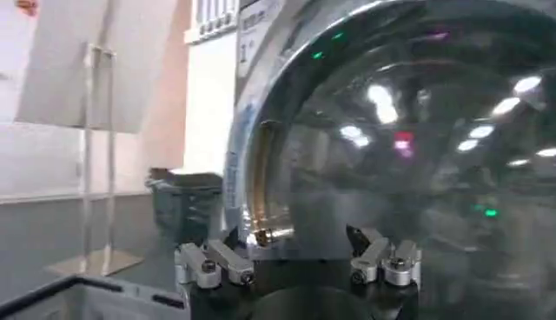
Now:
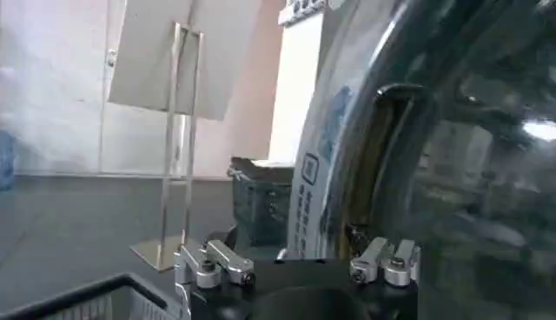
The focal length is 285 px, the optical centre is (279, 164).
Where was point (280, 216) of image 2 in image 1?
[199, 217]
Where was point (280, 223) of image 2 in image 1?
[200, 223]
